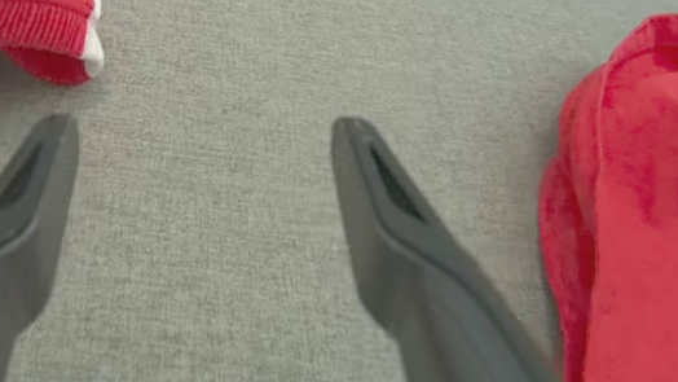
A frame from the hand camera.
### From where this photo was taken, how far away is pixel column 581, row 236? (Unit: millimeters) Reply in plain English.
I'd say 235 mm.

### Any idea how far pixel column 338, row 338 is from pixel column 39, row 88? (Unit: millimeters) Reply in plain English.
They're about 124 mm apart.

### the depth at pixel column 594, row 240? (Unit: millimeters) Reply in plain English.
Pixel column 594, row 240 sits about 231 mm away.

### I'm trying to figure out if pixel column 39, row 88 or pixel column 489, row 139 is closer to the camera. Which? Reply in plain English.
That's pixel column 39, row 88.

